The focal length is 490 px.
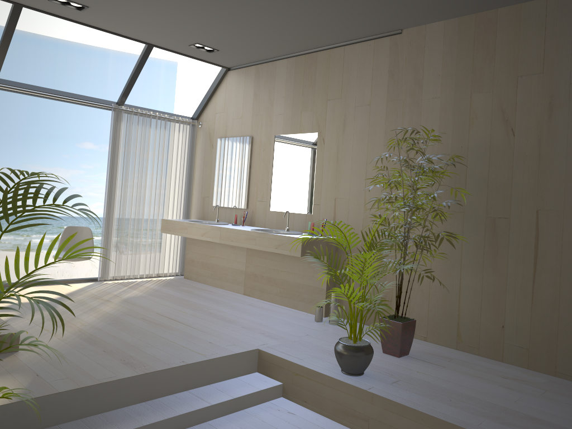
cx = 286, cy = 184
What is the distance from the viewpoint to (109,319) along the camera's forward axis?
4175mm

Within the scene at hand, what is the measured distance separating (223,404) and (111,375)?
0.70 meters

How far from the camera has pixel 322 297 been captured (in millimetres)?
4828

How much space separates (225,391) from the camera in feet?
10.6

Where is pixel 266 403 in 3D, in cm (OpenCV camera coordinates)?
(-13, 147, 333)

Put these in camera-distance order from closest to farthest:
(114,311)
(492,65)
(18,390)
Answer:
(18,390) → (492,65) → (114,311)

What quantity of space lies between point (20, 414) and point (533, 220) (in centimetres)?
349

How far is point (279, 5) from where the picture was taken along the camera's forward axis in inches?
166

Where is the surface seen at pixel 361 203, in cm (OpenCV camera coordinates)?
(72, 18, 475)

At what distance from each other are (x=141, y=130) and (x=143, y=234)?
4.23 ft

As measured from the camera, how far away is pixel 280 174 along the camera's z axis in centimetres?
556

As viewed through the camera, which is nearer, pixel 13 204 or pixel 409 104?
pixel 13 204

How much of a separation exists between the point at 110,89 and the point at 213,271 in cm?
1147

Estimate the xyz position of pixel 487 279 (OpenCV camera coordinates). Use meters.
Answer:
(1.57, 0.73, 3.86)

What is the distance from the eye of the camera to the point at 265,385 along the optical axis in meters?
3.39

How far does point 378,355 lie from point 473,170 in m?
1.65

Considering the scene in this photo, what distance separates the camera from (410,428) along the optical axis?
275 centimetres

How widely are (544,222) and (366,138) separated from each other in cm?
176

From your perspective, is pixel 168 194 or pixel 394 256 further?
pixel 168 194

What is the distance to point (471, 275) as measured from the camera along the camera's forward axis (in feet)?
13.0

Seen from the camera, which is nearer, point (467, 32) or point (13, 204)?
point (13, 204)

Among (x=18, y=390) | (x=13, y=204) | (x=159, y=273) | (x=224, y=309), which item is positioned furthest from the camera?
(x=159, y=273)

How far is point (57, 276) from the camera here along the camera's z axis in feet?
49.1
